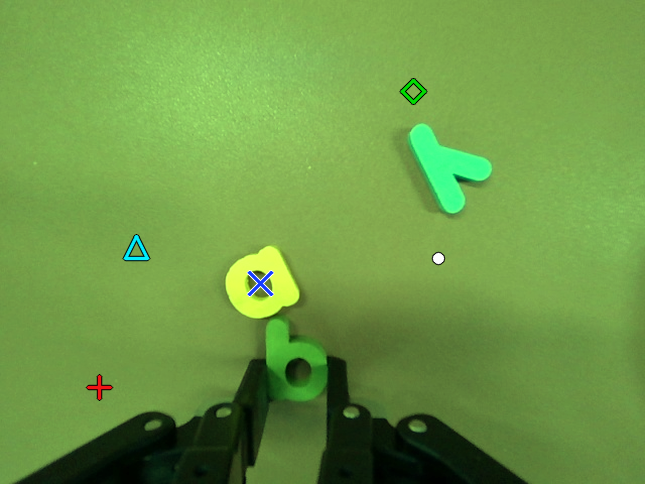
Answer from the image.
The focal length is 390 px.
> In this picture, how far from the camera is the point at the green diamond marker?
The camera is 15.0 cm from the point at the green diamond marker.
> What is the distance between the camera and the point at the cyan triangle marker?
15.6 cm.
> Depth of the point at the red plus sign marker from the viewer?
I'd say 16.0 cm.
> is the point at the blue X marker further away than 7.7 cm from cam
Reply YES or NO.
YES.
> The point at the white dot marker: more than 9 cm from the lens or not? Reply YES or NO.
YES.
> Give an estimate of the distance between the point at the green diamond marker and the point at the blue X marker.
About 9.6 cm.
